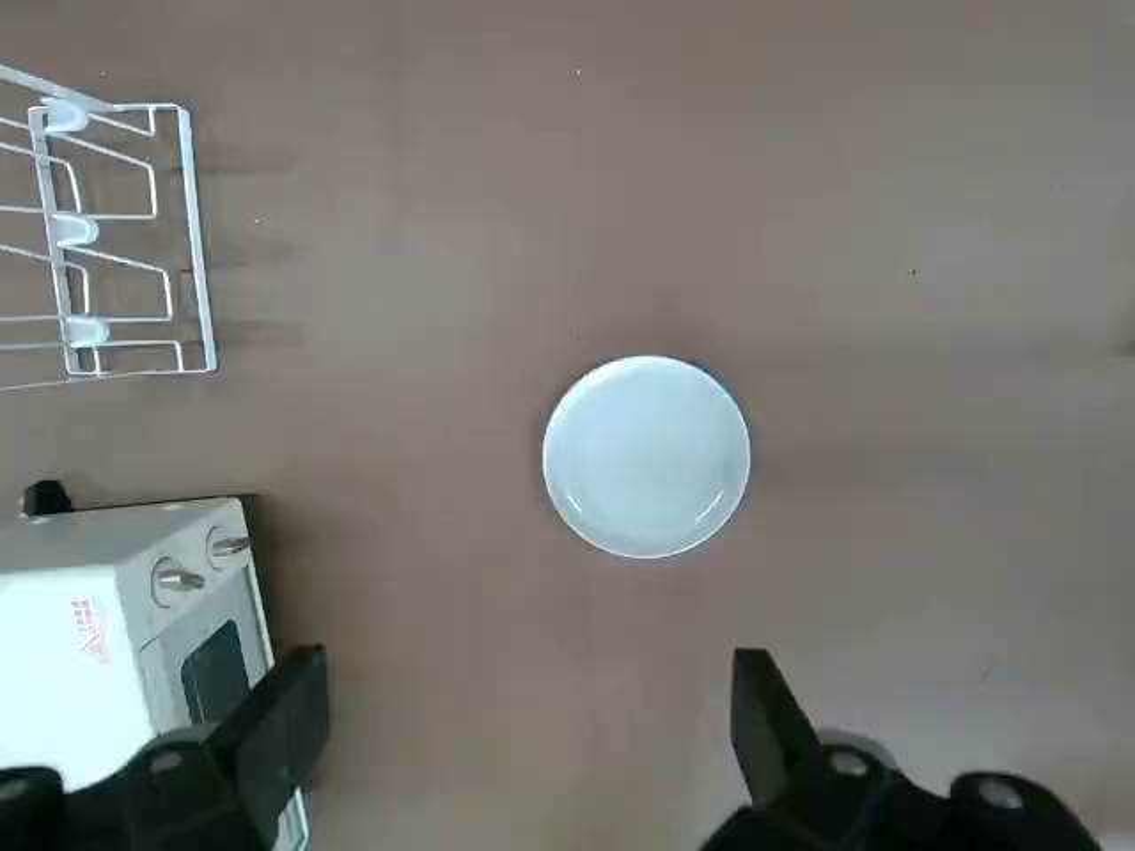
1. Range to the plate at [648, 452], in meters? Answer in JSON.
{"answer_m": 0.629}
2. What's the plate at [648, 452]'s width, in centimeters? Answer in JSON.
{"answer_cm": 18.5}
